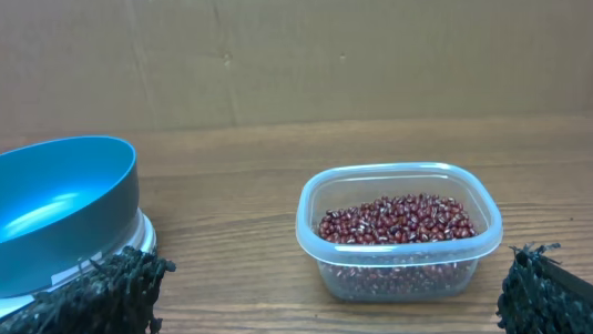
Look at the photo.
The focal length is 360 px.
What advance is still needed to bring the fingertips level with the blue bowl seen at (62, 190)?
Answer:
roughly 238 mm
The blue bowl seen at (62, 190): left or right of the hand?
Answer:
left
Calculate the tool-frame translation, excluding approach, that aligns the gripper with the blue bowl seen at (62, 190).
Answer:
left: 284 mm / down: 129 mm
